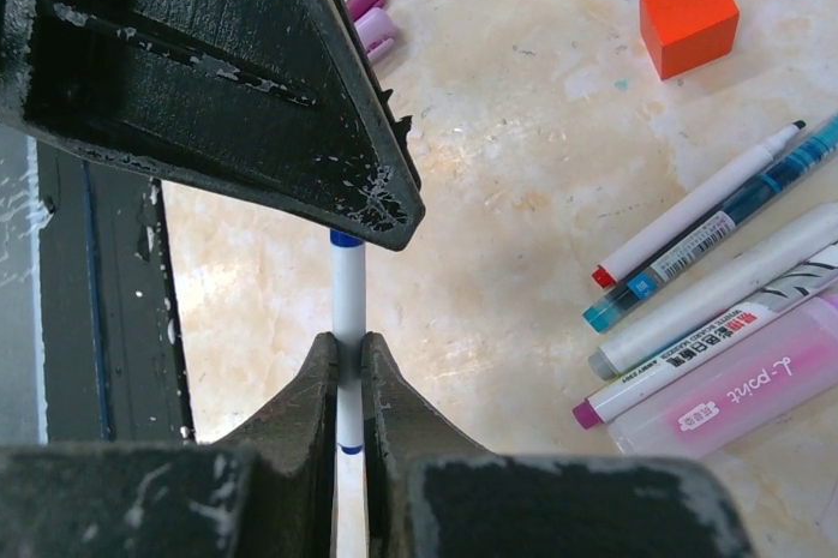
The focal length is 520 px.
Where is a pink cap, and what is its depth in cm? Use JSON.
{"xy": [586, 414], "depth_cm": 19.0}
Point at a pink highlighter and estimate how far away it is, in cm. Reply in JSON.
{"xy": [812, 348], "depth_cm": 15.9}
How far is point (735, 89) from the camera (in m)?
0.19
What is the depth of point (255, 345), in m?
0.28
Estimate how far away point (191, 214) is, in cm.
31.9
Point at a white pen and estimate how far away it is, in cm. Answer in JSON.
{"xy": [624, 261], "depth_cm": 19.2}
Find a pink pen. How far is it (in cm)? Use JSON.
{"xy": [377, 30], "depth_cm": 25.5}
